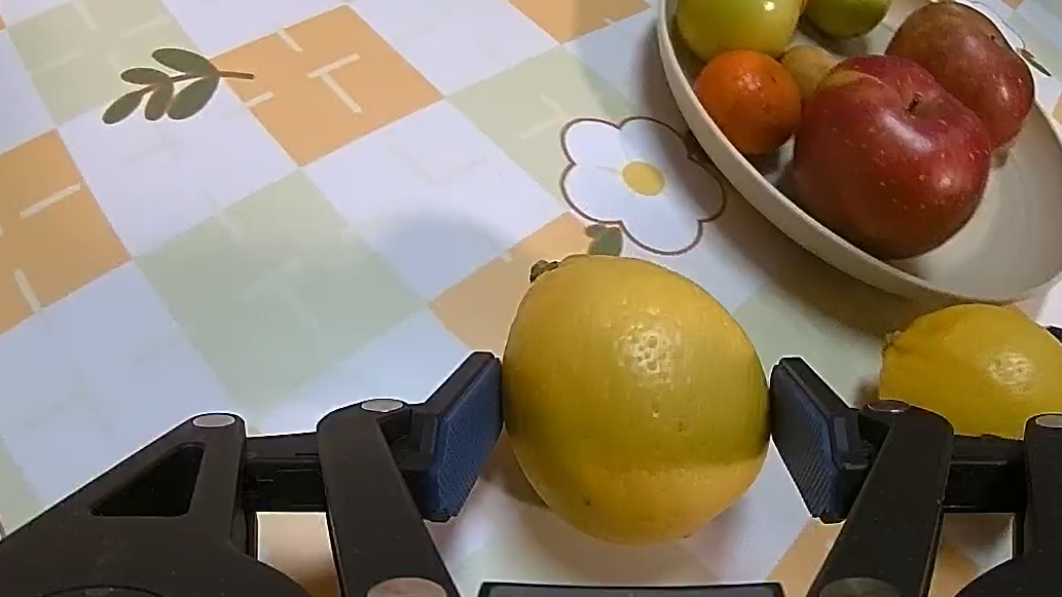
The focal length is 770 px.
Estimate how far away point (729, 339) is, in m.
0.148
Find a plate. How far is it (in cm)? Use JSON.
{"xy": [1016, 244], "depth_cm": 28.4}
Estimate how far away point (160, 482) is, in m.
0.078
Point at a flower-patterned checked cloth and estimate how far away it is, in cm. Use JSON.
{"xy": [222, 86], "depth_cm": 21.1}
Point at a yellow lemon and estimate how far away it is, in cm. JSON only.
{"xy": [633, 387], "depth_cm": 13.7}
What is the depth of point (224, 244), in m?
0.180
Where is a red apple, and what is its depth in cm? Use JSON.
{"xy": [890, 165], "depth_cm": 21.2}
